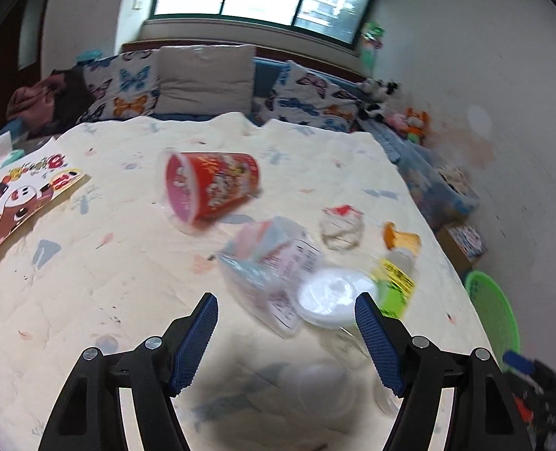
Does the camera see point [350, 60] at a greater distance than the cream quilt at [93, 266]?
yes
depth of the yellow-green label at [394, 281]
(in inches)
approximately 8.6 in
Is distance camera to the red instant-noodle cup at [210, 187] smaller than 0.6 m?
yes
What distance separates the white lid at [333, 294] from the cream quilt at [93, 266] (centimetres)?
approximately 24.6 cm
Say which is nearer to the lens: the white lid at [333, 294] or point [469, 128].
the white lid at [333, 294]
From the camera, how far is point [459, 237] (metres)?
approximately 0.855 m
